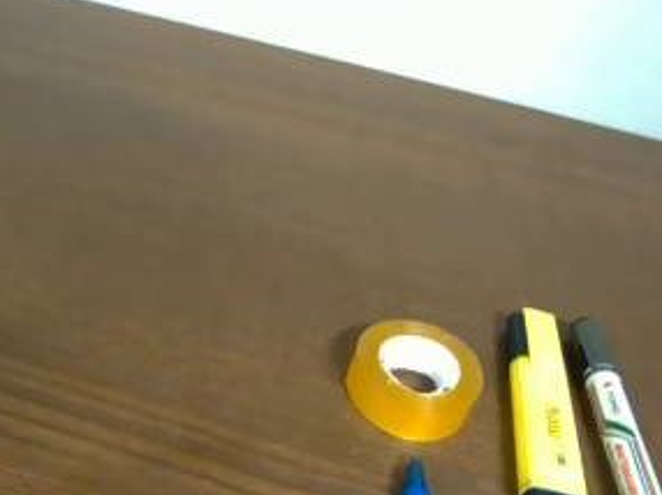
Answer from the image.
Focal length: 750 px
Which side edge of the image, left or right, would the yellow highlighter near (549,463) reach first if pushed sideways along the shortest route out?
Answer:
right
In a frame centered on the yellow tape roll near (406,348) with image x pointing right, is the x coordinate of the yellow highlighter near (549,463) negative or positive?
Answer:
positive
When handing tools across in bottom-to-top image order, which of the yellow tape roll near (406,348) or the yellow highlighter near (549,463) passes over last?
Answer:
the yellow tape roll
